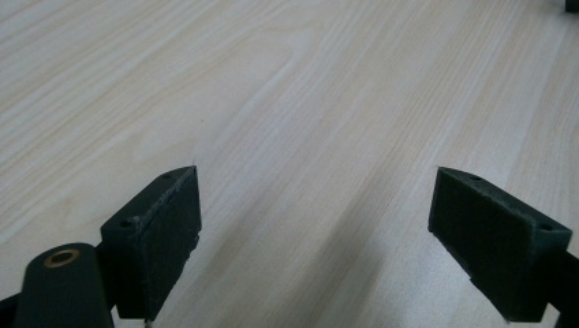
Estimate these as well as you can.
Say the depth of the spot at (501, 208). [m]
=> 0.070 meters
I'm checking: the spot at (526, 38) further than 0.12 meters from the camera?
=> yes
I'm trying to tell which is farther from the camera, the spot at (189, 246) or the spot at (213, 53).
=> the spot at (213, 53)
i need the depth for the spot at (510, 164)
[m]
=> 0.142 meters
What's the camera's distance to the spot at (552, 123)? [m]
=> 0.154 meters
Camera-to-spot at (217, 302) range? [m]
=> 0.111 meters
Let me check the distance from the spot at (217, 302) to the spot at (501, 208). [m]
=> 0.097 meters
